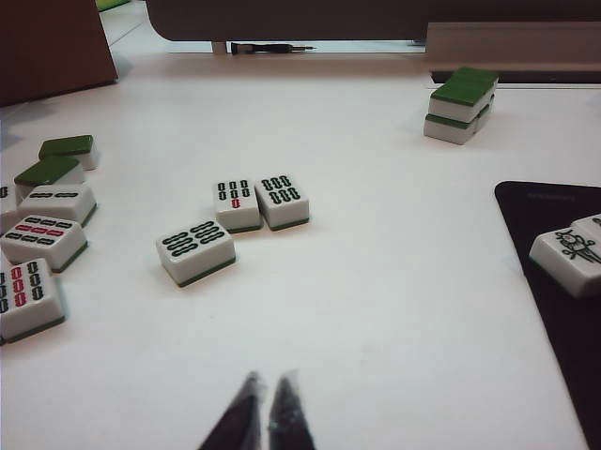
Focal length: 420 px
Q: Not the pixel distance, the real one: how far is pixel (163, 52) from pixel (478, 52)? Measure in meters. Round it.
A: 0.52 metres
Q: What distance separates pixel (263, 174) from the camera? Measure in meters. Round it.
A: 0.41 metres
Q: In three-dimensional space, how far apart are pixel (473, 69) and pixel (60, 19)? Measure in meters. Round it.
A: 0.51 metres
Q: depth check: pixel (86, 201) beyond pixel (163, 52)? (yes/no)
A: no
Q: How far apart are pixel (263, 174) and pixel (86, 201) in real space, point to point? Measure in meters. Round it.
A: 0.15 metres
